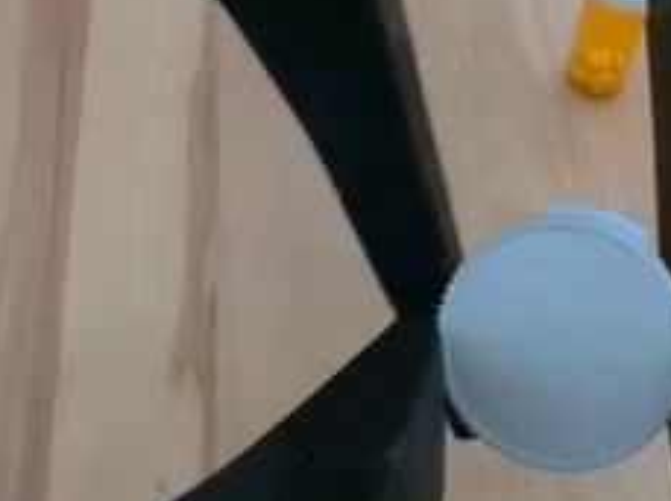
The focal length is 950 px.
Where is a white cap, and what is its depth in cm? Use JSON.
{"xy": [561, 306], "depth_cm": 9.8}
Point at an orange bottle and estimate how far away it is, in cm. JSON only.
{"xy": [608, 39], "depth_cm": 32.0}
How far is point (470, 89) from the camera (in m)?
0.35
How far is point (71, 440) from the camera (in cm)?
27.7
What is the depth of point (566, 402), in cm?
9.7
